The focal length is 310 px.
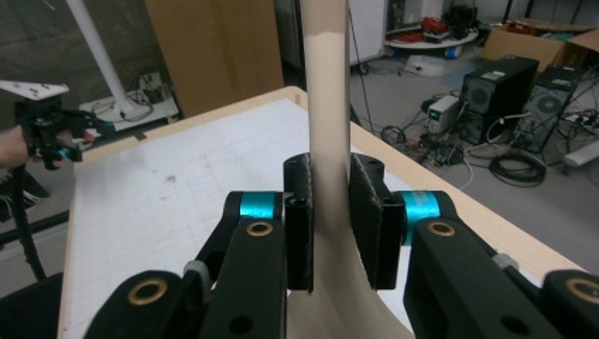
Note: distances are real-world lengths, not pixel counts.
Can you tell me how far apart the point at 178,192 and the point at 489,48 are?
247.2 centimetres

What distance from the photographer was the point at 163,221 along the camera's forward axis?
0.493m

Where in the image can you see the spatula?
[328,91]

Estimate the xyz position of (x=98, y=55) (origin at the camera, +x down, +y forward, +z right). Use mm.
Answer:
(-726, 1951, -1289)

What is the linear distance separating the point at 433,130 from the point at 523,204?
587 millimetres

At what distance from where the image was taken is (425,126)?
1.753m

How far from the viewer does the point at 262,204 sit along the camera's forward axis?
0.081 m

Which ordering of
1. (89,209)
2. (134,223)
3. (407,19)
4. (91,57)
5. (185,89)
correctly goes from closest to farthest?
(134,223) → (89,209) → (185,89) → (91,57) → (407,19)

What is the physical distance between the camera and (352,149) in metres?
0.613

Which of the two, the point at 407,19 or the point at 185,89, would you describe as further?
the point at 407,19

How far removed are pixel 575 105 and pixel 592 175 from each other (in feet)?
2.130

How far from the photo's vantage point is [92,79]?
2.325m

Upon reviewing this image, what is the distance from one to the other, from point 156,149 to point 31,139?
0.218 metres

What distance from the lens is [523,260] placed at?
1.291 feet

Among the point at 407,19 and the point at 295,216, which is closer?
the point at 295,216

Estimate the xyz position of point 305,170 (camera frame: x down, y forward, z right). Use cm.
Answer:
(0.0, 9.4, 0.2)

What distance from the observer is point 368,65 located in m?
2.641

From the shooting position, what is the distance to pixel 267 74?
2.125 metres
